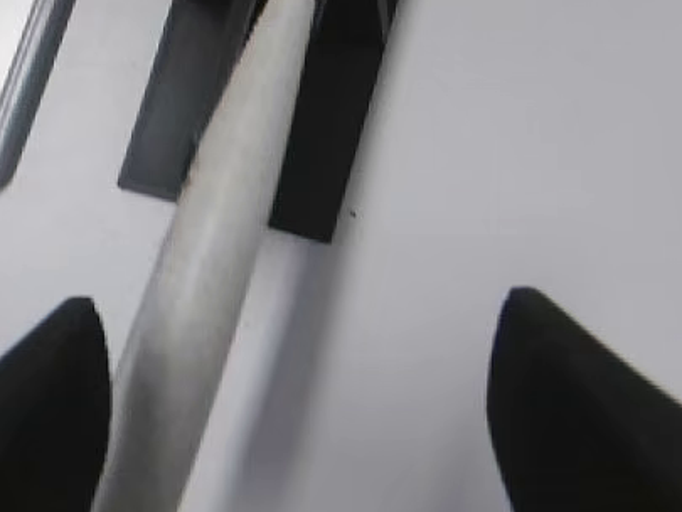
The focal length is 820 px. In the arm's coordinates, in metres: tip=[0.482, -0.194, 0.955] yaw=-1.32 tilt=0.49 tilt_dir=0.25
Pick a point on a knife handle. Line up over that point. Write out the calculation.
Knife handle: pixel (201, 322)
Going straight down, the gripper lands at: (297, 290)
Gap right in the picture ~ -0.018 m
Gap up in the picture ~ 0.003 m
Picture right, in the arm's axes = (cos(yaw), sin(yaw)) = (cos(-1.32), sin(-1.32)) = (0.248, -0.969)
Picture up, in the arm's axes = (-sin(yaw), cos(yaw)) = (0.969, 0.248)
Move = gap right * picture right + gap up * picture up = -0.018 * (0.248, -0.969) + 0.003 * (0.969, 0.248) = (-0.002, 0.018) m
Goal = tip + move = (0.482, -0.194) + (-0.002, 0.018) = (0.480, -0.176) m
Length of the move = sqrt((-0.002)**2 + 0.018**2) = 0.018 m
Already lined up (within 0.02 m)? 0.018 < 0.02, so yes
